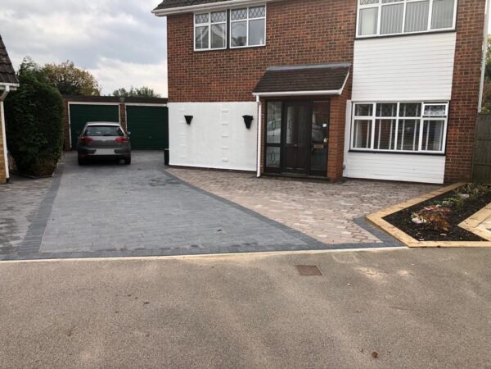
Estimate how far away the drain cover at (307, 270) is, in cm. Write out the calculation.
Endpoints: (297, 270), (320, 270)
Real span ≈ 26.5 cm
Apparent span = 320 - 297 = 23 px
Focal length ≈ 410 px
Depth = focal length × real span / apparent span = 410 × 26.5 / 23 = 472.4 cm
